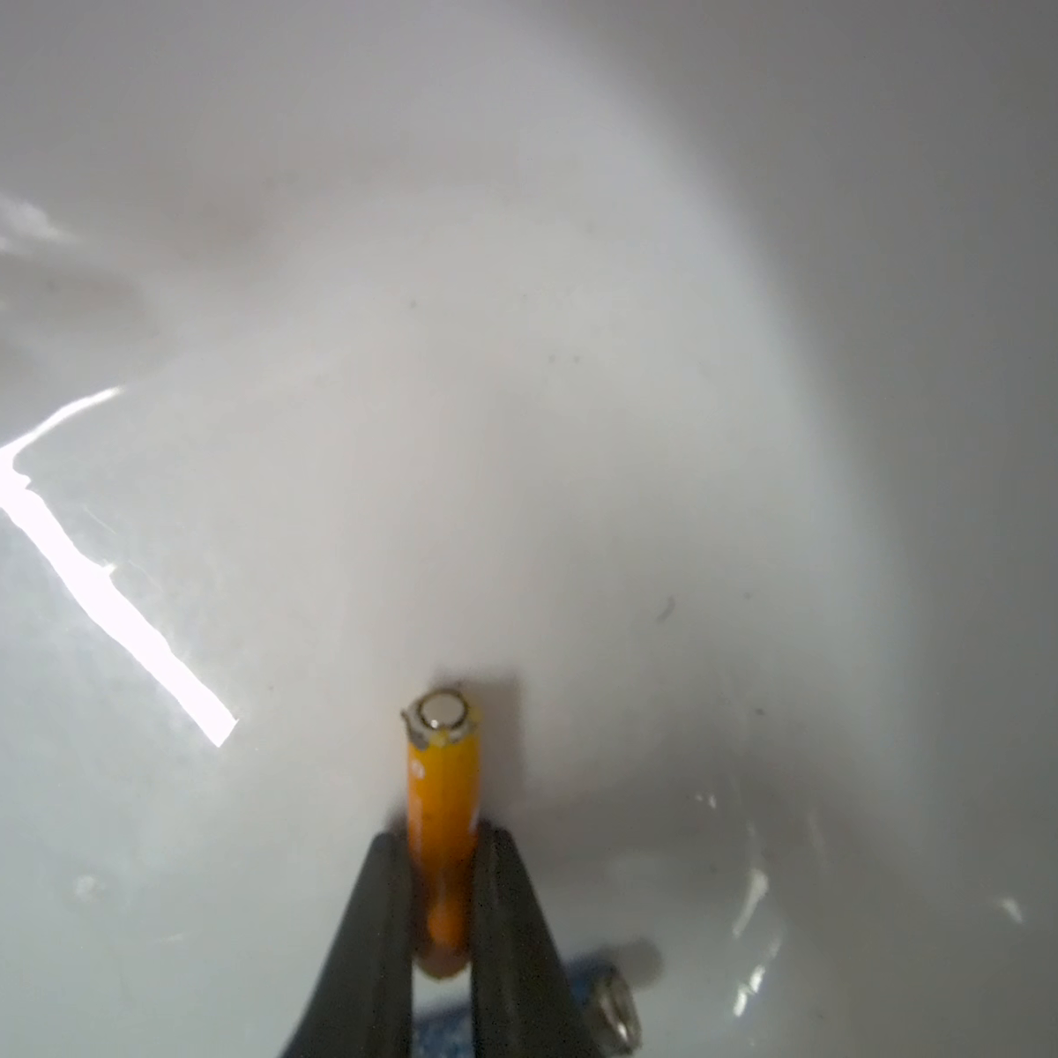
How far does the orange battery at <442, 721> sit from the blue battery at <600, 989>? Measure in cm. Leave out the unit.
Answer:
6.2
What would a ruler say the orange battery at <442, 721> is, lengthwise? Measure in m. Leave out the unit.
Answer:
0.042
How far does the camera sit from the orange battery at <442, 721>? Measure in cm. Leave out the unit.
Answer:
7.9
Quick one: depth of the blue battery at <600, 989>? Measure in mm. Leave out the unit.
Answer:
103
